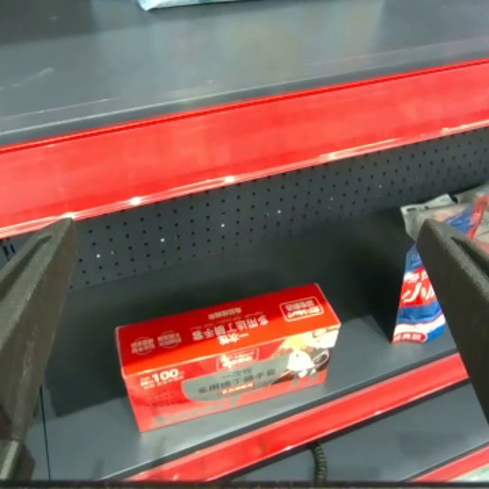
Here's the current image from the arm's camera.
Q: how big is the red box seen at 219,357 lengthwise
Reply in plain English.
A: Approximately 232 millimeters.
